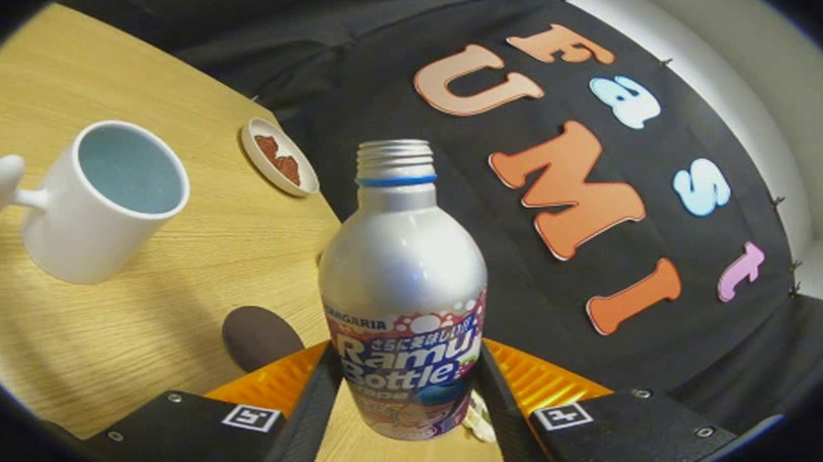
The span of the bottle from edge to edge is 5.9 centimeters.
